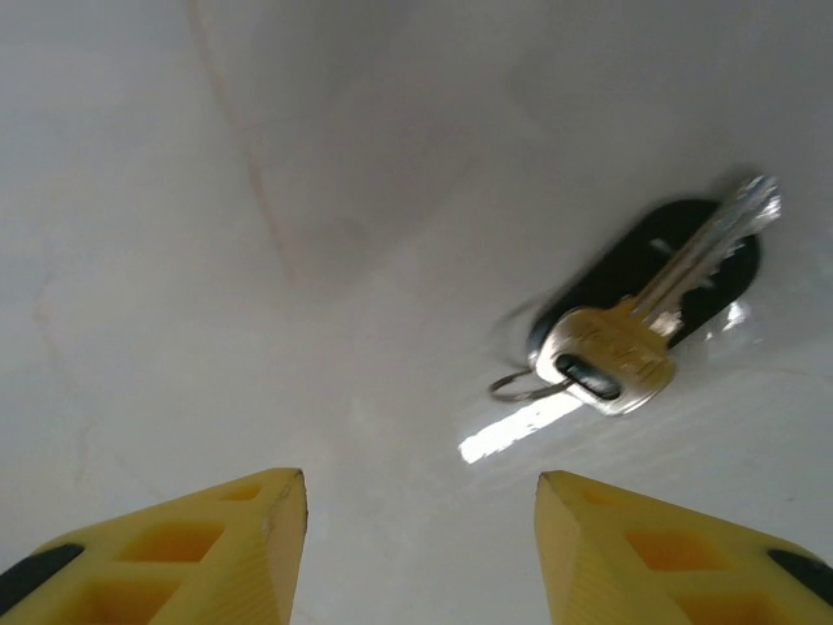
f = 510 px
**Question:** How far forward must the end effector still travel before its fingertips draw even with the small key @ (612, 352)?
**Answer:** 2 centimeters

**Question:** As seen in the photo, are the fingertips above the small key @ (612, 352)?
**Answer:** no

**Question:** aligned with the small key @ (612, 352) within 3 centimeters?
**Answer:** no

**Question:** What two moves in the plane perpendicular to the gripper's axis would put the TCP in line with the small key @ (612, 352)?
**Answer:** right: 4 centimeters and up: 2 centimeters

